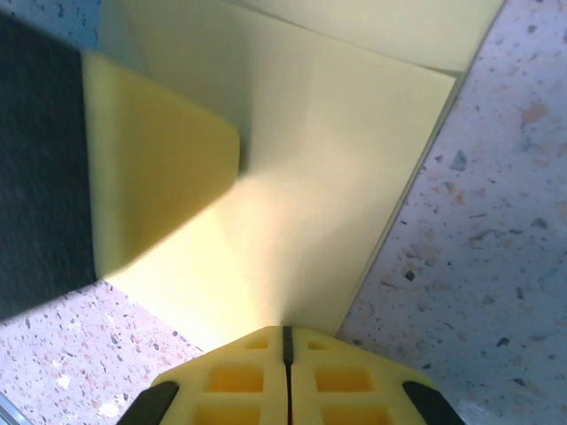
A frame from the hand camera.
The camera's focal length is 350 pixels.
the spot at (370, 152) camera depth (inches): 2.9
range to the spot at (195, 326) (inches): 4.2
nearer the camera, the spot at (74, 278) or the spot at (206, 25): spot at (74, 278)
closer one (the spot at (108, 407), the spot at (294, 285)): spot at (294, 285)
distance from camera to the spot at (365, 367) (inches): 2.7
